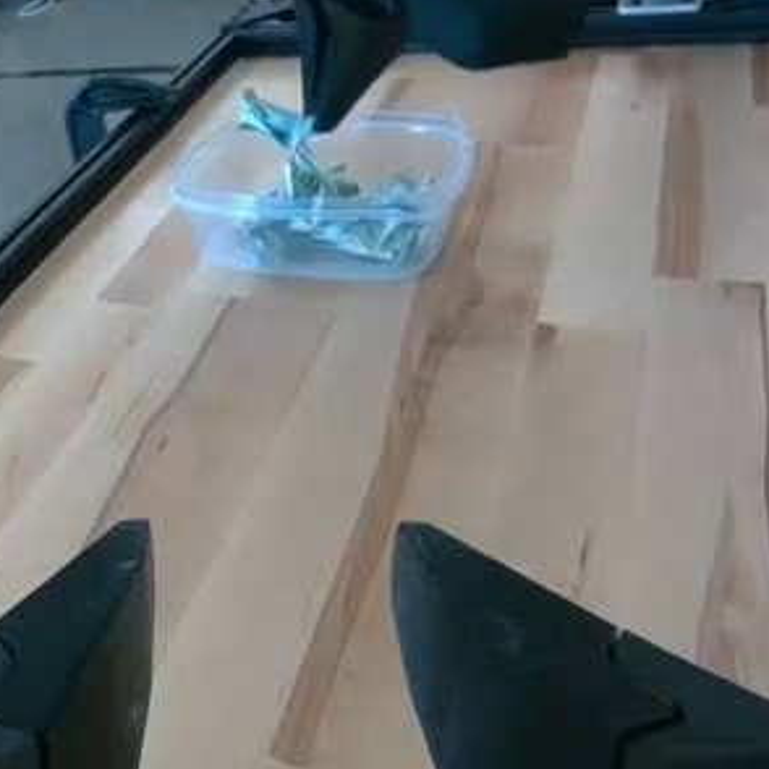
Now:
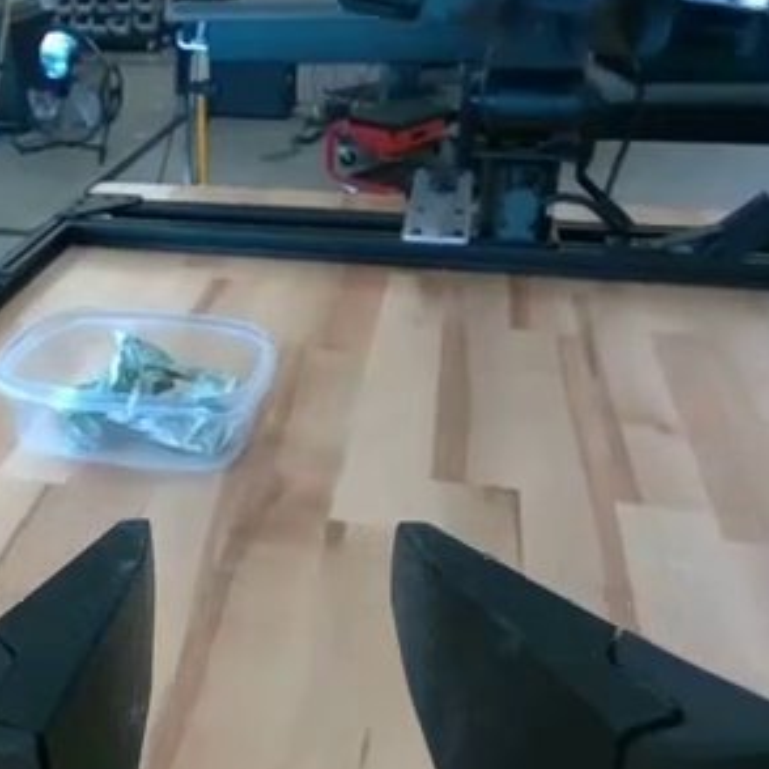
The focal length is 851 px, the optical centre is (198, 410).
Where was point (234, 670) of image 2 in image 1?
[437, 475]
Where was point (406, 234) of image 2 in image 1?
[623, 6]
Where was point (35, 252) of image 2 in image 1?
[202, 66]
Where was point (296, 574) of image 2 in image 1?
[502, 379]
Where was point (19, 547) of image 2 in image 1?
[208, 360]
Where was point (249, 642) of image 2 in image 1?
[453, 447]
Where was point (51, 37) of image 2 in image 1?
out of view
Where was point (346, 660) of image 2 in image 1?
[561, 465]
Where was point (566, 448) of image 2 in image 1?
out of view
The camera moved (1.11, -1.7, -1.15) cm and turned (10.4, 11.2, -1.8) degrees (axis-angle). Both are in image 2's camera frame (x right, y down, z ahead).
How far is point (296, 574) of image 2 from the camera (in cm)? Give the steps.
In image 1: (502, 379)
Lens distortion: small
Without the rotation = (502, 379) rotated by (-10.4, -11.2, 1.8) degrees = (325, 539)
Shift in y = 539 - 574 = -35 px
Pixels from centre = 539 - 410 = 129 px
Depth = (focal length * move down - pixels from centre * move ahead) / shift = (851 * (-1.7) - 129 * (-1.15)) / (-35) = (-1446.7 - (-148.35)) / (-35) = -1298.35 / (-35) = 37.1 cm
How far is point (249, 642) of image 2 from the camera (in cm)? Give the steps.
In image 1: (453, 447)
Lens distortion: small
Without the rotation = (453, 447) rotated by (-10.4, -11.2, 1.8) degrees = (280, 606)
Shift in y = 606 - 642 = -36 px
Pixels from centre = 606 - 410 = 196 px
Depth = (focal length * move down - pixels from centre * move ahead) / shift = (851 * (-1.7) - 196 * (-1.15)) / (-36) = (-1446.7 - (-225.4)) / (-36) = -1221.3 / (-36) = 33.9 cm
